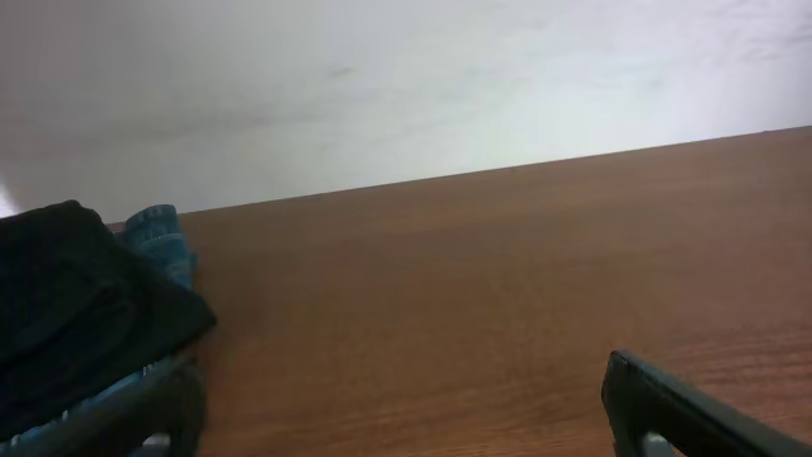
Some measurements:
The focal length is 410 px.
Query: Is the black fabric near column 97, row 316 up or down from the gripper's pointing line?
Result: Down.
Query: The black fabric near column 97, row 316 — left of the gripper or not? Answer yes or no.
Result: Yes.
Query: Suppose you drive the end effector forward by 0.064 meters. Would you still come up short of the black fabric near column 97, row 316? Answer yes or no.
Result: Yes.
